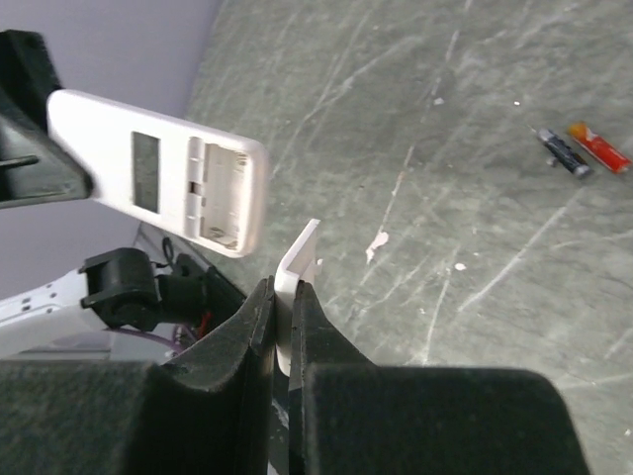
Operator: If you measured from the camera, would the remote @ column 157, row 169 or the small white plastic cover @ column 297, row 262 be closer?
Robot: small white plastic cover
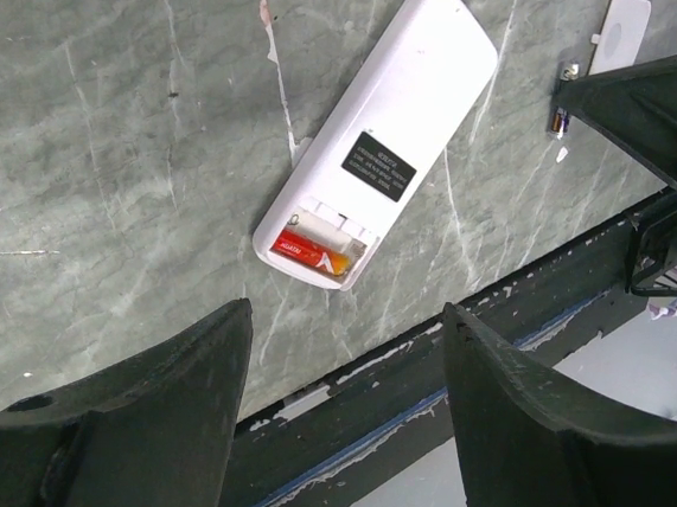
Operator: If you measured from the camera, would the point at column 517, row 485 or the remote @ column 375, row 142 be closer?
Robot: point at column 517, row 485
